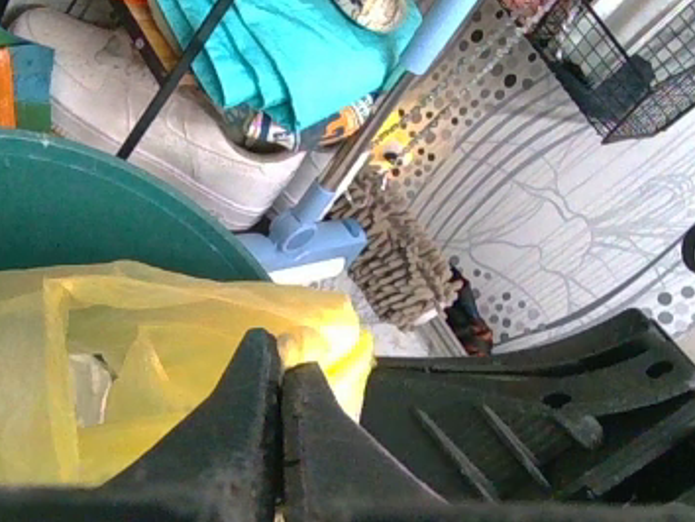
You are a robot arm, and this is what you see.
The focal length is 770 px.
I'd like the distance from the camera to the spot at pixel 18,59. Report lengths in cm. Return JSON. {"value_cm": 61.4}
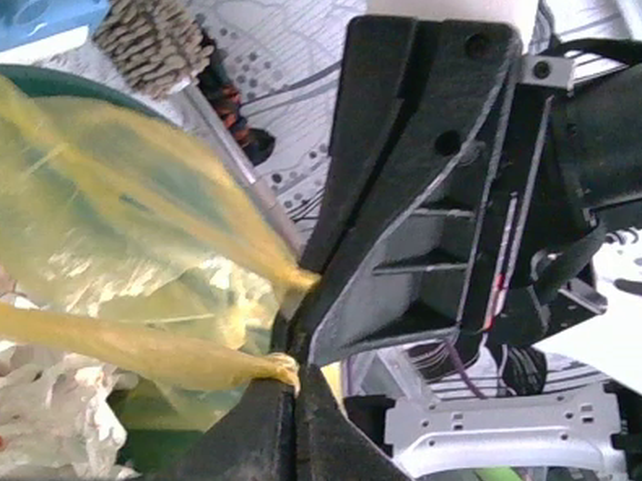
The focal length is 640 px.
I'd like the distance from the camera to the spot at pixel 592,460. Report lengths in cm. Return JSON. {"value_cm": 55.2}
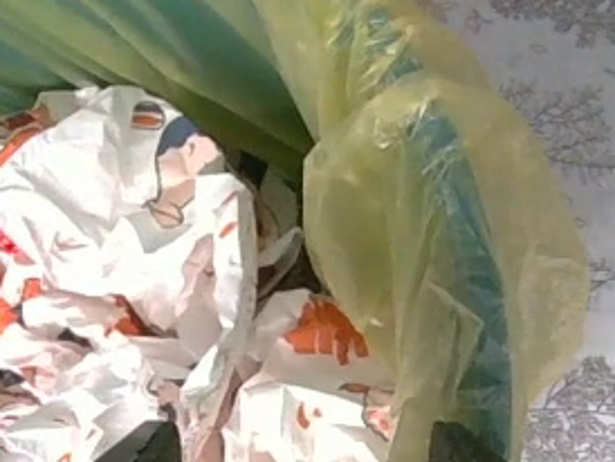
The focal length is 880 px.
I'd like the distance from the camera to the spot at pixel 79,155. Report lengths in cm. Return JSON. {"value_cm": 25.4}
